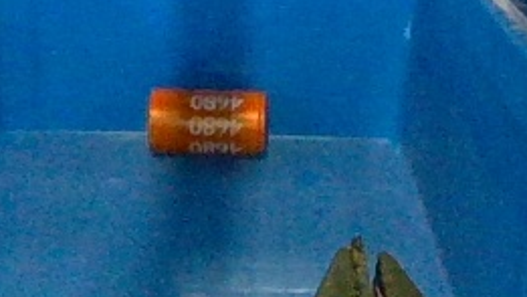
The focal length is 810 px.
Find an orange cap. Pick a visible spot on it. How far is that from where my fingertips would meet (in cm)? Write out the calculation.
Where the fingertips would meet: pixel (342, 264), depth: about 10.1 cm
Orange cap: pixel (211, 124), depth: about 54.4 cm
Forward = object depth - fingertip depth = 54.4 - 10.1 = 44.3 cm
Right of the fingertips: about -4.9 cm
Down from the fingertips: about 0.6 cm
Distance = sqrt(forward^2 + right^2 + down^2) = sqrt(44.3^2 + (-4.9)^2 + 0.6^2) = 44.6 cm
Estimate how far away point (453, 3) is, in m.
0.450
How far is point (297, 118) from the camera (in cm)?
58.5
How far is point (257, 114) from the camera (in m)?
0.546
